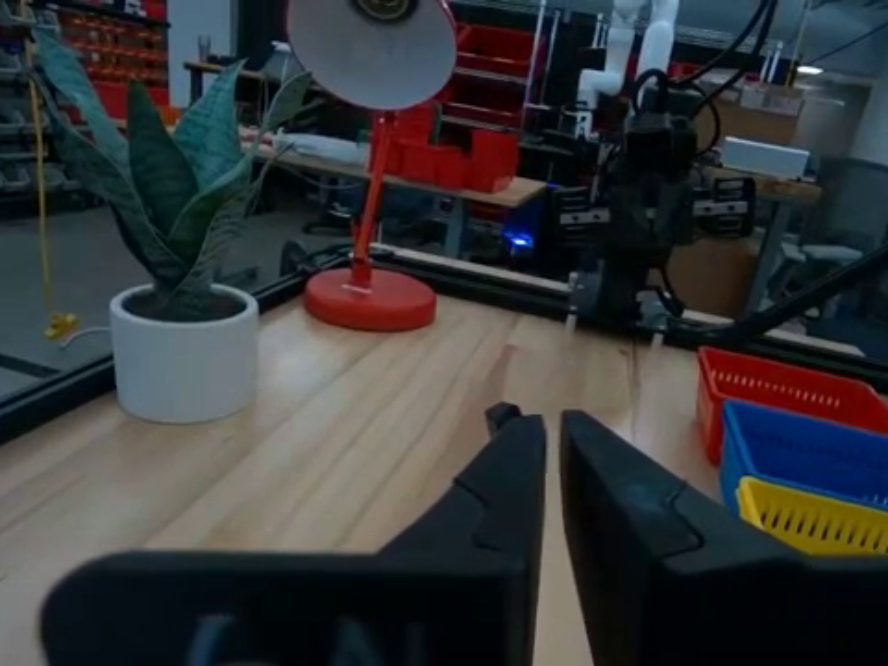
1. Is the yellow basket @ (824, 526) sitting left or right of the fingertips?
Right
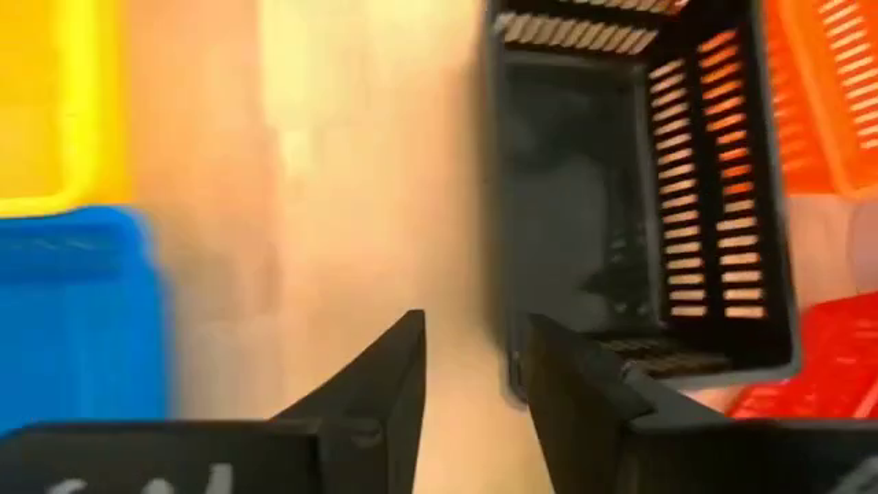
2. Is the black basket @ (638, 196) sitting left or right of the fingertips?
Right
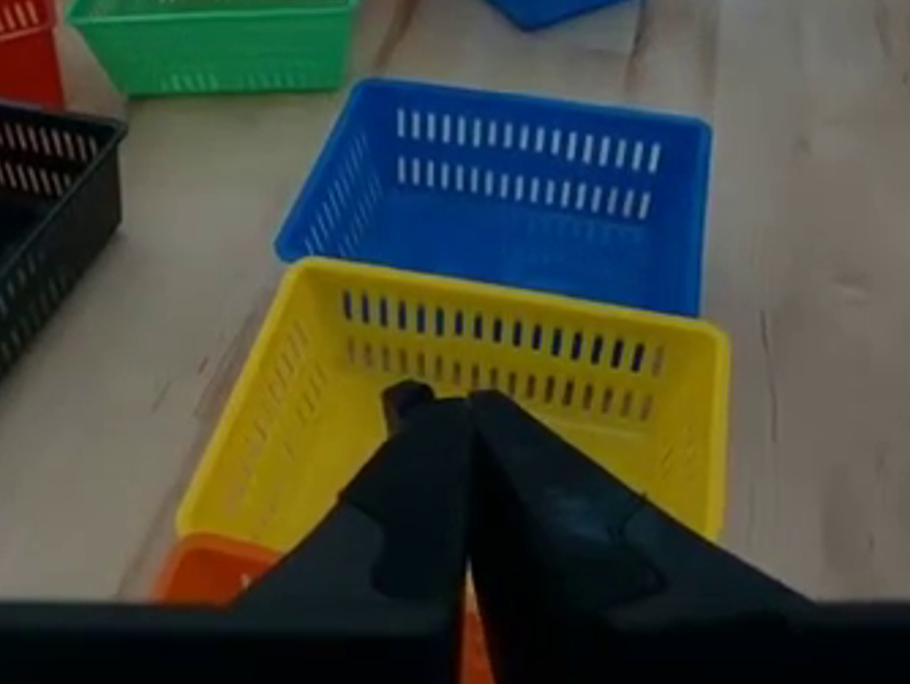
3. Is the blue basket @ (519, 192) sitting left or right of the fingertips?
Right
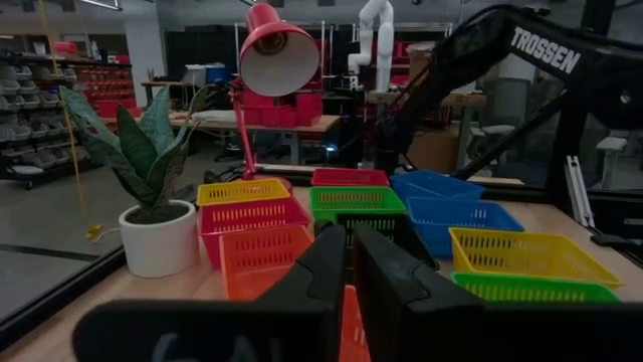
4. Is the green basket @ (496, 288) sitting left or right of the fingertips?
Right
